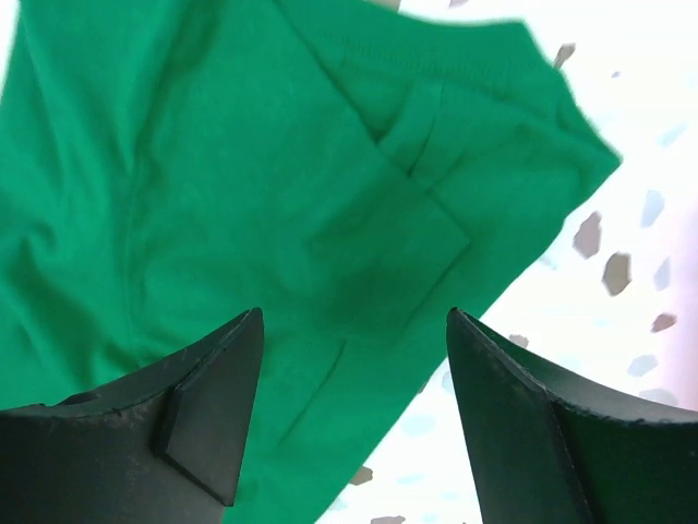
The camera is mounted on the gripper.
### Tell me how far into the scene the point at [509, 439] sits, measured from the camera.
~8.8 centimetres.

### Based on this photo, what's the distance between the point at [280, 421] and the point at [144, 310]?
~9.2 centimetres.

### Distance of the point at [431, 499] from the lens?
~23.9 centimetres.

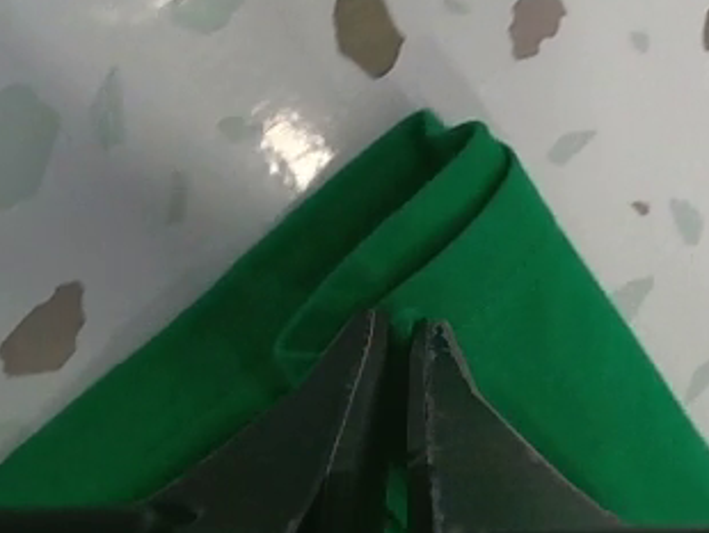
### Tell me how far into the scene the point at [156, 424] sits, measured from the camera.
~18.4 centimetres.

### Based on this photo, what's the distance between the point at [186, 422] and the point at [90, 126]?
~6.1 centimetres.

### Distance of the point at [186, 422] from the lens?
~18.6 centimetres.

